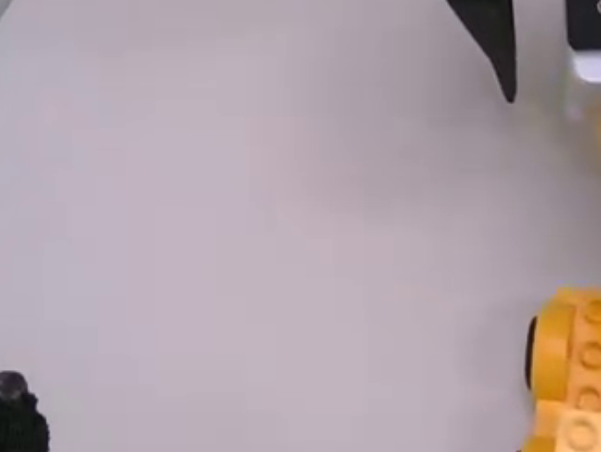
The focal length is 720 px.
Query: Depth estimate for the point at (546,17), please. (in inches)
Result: Depth: 13.7 in.
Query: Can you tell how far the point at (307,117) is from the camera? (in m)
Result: Maybe 0.371 m.
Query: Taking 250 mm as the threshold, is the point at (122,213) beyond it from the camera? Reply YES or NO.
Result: YES
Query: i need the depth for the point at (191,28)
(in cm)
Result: Maybe 44.1 cm.
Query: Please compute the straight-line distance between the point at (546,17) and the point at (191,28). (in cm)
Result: I'd say 21.3 cm.
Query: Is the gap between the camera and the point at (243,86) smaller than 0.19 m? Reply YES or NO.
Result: NO
